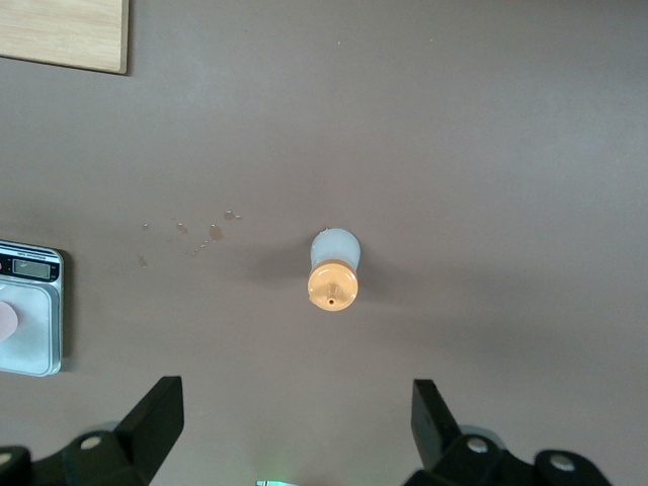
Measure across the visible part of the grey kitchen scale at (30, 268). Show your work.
True size ≈ 19.8 cm
Opposite edges: (31, 245), (31, 375)
Size in the image = 375 - 245 = 130 px
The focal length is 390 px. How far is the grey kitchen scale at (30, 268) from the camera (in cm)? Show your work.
Distance = focal length * true size / size in the image = 390 * 19.8 / 130 = 59.4 cm
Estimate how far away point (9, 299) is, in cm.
56.2
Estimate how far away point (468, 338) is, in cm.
59.0
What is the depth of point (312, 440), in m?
0.639
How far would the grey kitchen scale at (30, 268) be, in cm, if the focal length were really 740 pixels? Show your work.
Distance = focal length * true size / size in the image = 740 * 19.8 / 130 = 112.7 cm
